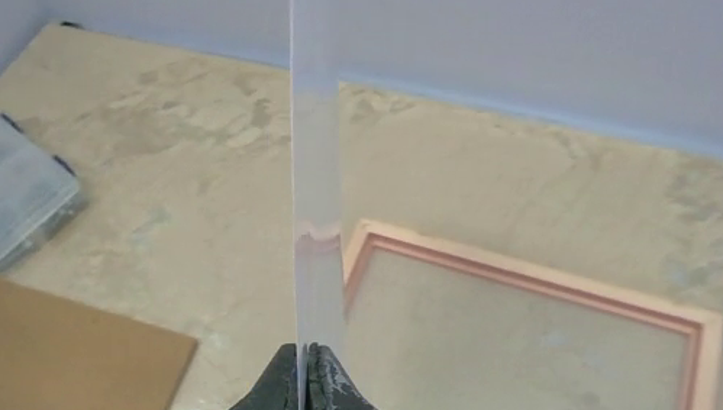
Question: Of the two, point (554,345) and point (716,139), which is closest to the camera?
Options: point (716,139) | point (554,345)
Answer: point (554,345)

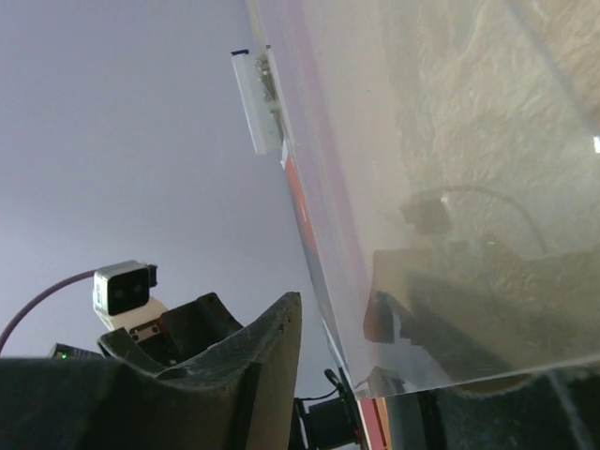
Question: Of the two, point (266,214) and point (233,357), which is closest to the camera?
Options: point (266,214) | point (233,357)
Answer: point (233,357)

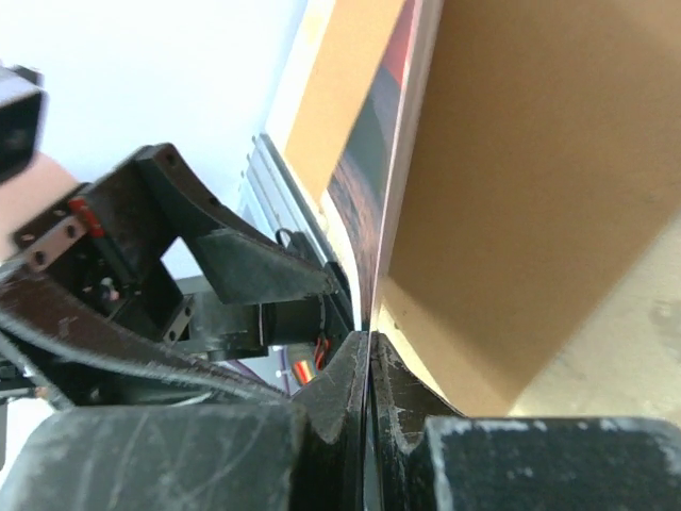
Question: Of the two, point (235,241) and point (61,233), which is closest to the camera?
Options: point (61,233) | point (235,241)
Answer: point (61,233)

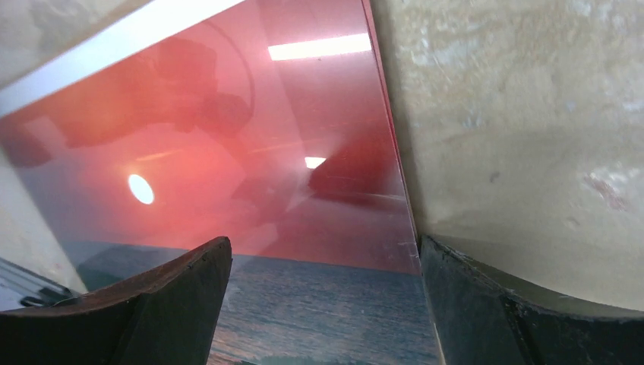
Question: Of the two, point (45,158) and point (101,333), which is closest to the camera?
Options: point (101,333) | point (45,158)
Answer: point (101,333)

